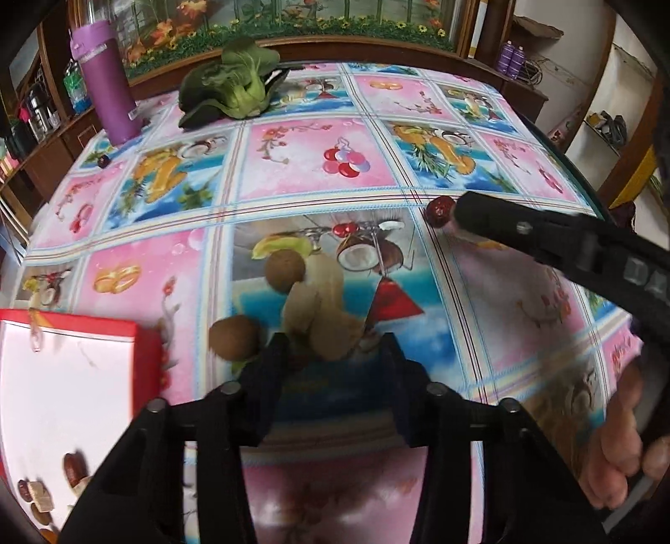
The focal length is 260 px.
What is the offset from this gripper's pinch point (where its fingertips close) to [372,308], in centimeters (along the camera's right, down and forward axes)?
(2.3, -1.7, 1.0)

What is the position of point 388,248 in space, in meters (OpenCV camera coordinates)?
(0.036, -0.018, 0.161)

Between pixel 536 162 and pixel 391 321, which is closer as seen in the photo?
pixel 391 321

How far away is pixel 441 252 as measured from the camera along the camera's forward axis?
161mm

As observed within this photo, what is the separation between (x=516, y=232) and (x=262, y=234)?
143 mm

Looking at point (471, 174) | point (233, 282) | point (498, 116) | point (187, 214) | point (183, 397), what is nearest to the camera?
point (183, 397)

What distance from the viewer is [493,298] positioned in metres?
0.146

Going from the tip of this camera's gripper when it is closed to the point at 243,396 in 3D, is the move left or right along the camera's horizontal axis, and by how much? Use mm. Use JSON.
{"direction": "left", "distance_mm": 28}

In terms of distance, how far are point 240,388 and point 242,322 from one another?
1.86 inches

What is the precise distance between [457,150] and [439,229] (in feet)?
0.443

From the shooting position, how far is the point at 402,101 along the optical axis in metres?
0.291

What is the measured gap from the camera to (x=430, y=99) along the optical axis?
30.6 cm

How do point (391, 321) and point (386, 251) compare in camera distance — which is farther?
point (386, 251)

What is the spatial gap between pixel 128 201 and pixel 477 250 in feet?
1.006

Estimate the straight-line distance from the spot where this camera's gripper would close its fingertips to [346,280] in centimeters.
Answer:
3.8

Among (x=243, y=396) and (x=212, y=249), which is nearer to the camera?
(x=243, y=396)

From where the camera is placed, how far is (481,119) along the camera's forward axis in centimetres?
29.8

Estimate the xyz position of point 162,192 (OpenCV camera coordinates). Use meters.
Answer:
(-0.152, -0.075, 0.186)

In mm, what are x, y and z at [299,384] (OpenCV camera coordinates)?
(-16, 54, 119)

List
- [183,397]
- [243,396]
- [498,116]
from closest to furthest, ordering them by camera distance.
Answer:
[243,396] < [183,397] < [498,116]

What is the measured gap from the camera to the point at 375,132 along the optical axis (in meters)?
0.235

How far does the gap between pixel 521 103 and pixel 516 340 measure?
4.934 ft

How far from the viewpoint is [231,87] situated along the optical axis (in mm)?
203

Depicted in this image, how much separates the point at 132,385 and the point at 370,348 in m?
0.122

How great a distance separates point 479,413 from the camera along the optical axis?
61 mm

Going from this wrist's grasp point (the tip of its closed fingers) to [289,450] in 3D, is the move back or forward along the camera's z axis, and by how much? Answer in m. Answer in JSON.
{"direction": "back", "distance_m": 0.029}

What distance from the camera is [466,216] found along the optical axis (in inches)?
3.99
